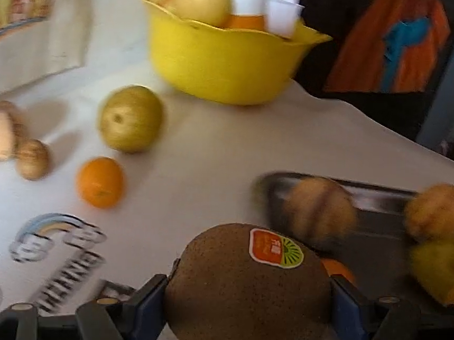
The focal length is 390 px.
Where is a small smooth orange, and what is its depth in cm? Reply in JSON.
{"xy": [101, 176], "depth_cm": 23.5}
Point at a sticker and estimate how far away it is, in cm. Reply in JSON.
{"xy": [269, 247], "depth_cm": 13.4}
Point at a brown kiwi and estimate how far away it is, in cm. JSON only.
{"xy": [242, 311], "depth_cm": 12.1}
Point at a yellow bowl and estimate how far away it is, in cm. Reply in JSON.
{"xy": [224, 66], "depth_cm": 36.9}
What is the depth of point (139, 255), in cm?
22.5
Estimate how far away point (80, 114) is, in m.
0.338
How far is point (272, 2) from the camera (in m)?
0.435
